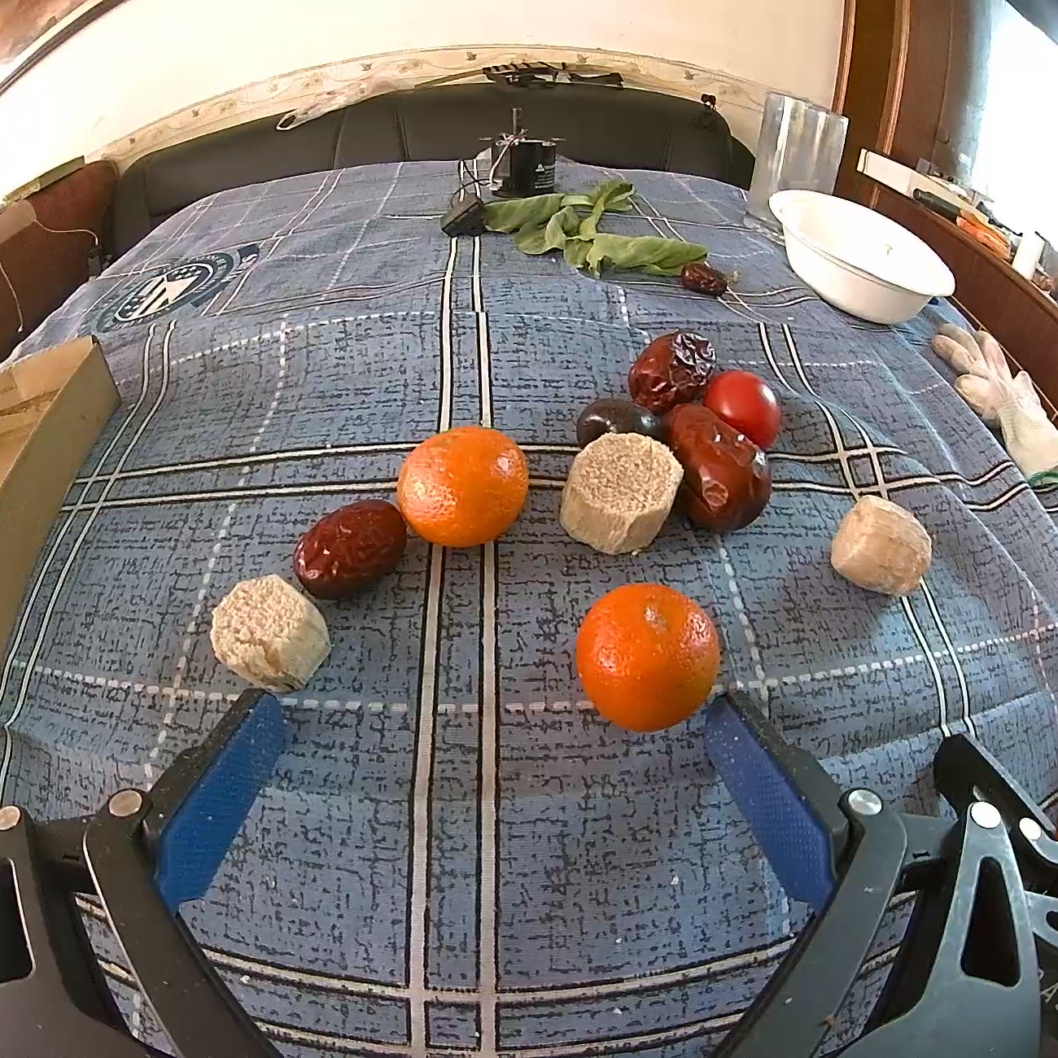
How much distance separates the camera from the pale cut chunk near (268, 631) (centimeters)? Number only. 10.7
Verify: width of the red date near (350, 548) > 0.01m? Yes.
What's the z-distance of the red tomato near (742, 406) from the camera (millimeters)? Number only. 151
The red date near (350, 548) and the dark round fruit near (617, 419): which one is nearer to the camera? red date
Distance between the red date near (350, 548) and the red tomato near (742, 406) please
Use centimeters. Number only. 13.3
